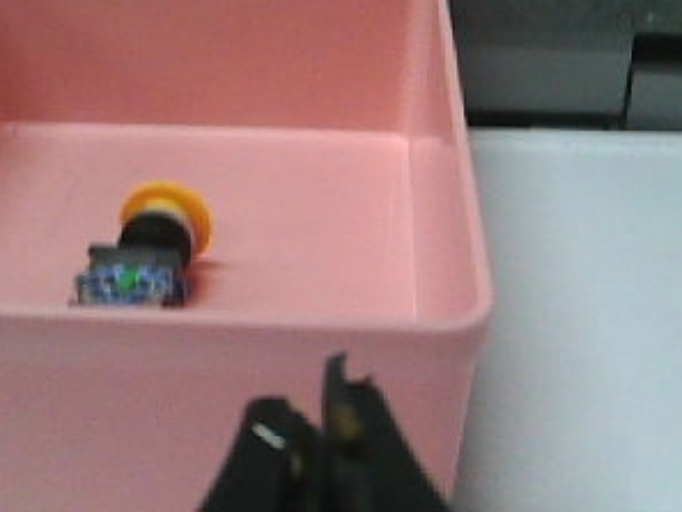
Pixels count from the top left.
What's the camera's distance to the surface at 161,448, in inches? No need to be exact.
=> The surface at 161,448 sits about 12 in away.
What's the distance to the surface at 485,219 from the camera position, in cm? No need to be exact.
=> 52 cm, roughly.
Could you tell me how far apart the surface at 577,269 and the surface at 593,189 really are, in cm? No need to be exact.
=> My estimate is 7 cm.
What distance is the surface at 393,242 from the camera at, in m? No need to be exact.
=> That's 0.50 m.
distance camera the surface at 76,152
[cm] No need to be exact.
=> 56 cm from the camera.
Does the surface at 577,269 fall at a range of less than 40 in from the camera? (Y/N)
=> Y
